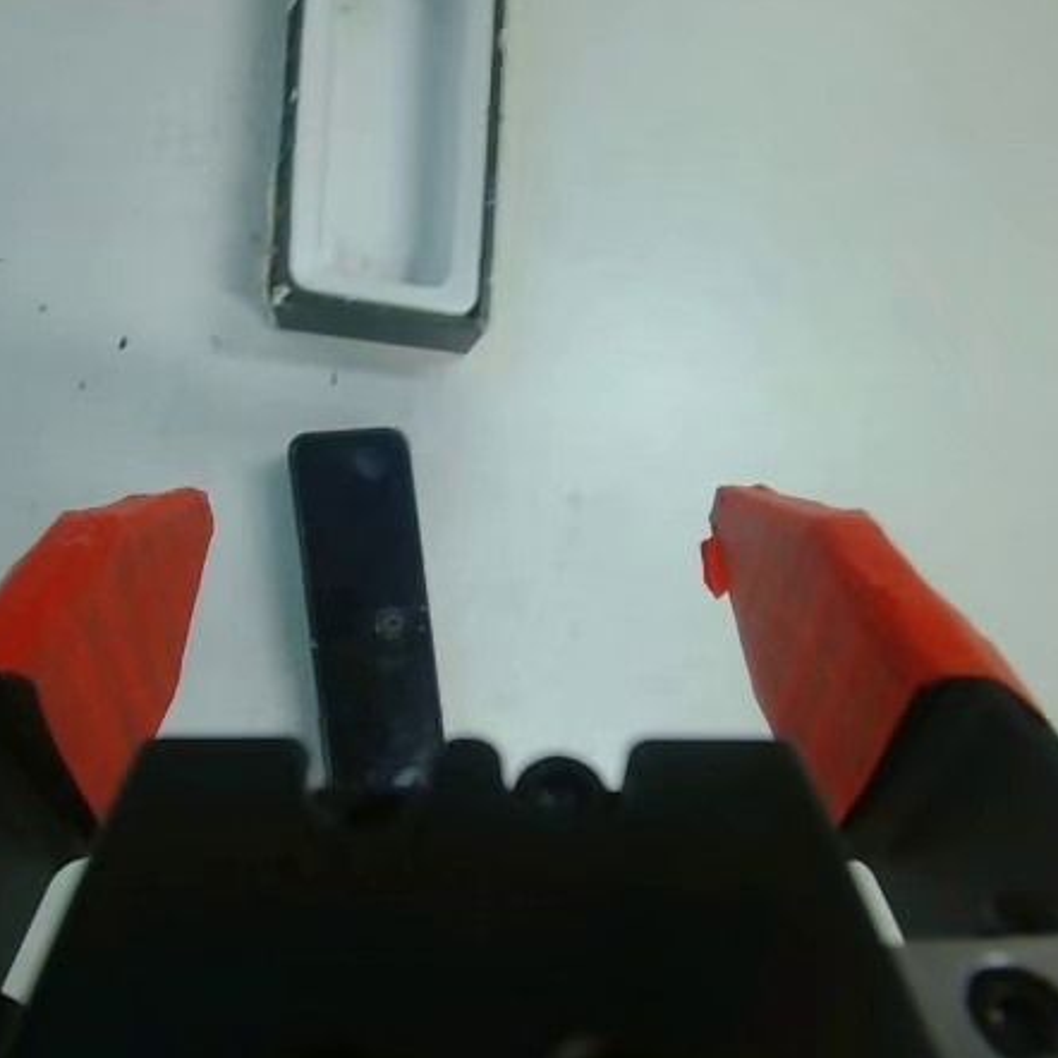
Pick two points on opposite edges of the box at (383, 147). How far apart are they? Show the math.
Actual size ≈ 4.8 cm
Edge pixels: (278, 141), (495, 154)
Size in pixels = √((495 − 278)² + (154 − 141)²) = 217 px
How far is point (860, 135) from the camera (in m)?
0.21
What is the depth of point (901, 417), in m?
0.22
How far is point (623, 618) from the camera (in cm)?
19.4
